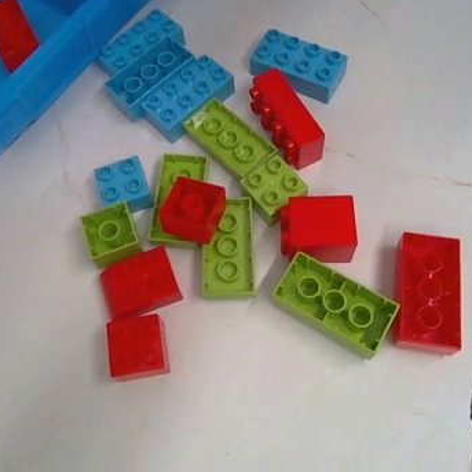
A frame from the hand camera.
If a conveyor moved the red brick at (10, 30) sideways until it reached the gripper, would it carry the red brick at (10, 30) right or left in the camera image? right
Sideways bump of the red brick at (10, 30) with the gripper: trailing edge is right or left, camera view? right
